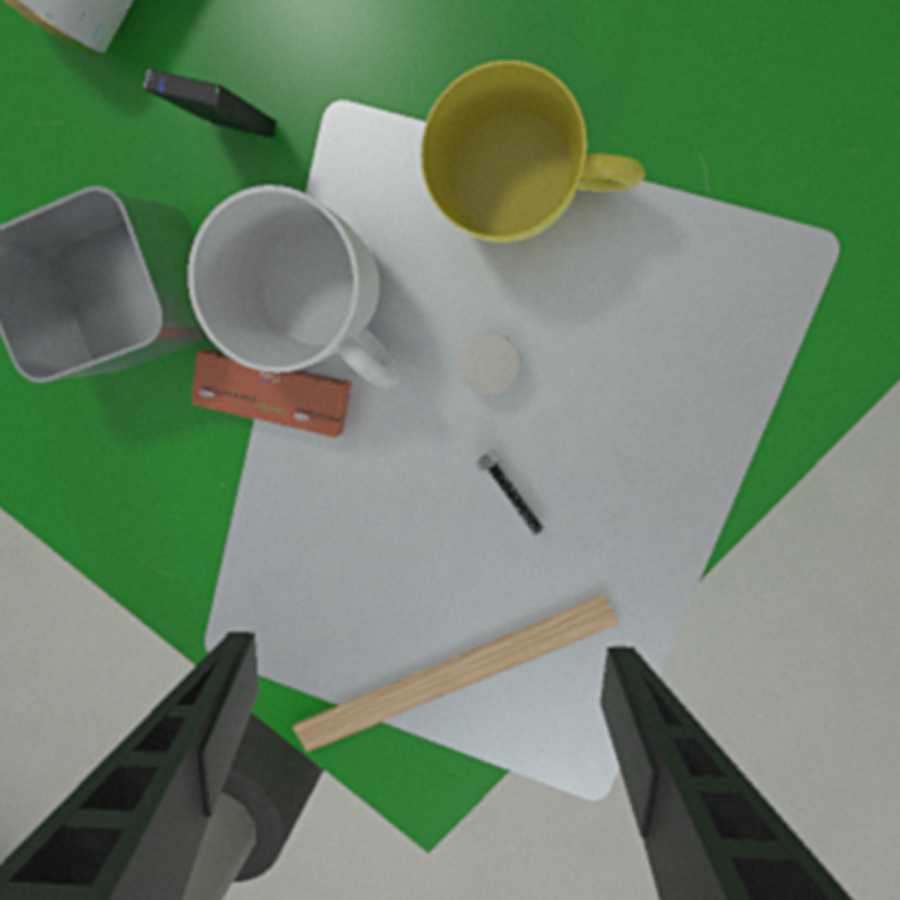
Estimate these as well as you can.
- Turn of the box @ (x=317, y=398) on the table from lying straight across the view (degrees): 12
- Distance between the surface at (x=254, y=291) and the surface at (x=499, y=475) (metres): 0.170
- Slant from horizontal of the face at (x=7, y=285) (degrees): 90
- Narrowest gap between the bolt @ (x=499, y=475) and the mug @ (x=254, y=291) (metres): 0.064
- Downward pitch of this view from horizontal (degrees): 76
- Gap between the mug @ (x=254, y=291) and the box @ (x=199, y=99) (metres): 0.039
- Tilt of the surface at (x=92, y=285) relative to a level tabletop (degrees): 0
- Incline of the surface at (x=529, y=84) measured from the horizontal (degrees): 87
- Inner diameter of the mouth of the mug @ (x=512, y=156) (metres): 0.070
